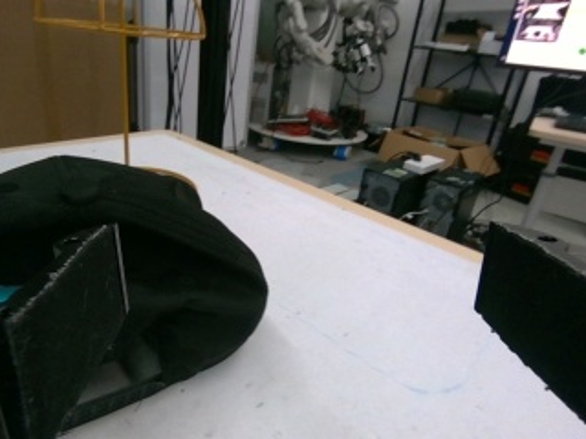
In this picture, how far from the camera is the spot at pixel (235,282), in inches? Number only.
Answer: 8.2
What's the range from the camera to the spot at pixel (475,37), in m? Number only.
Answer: 2.701
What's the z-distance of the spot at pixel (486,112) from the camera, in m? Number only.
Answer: 2.800
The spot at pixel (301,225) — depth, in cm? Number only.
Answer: 43.4
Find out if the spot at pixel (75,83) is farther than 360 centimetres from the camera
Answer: No.
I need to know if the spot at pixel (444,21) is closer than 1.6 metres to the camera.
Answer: No.
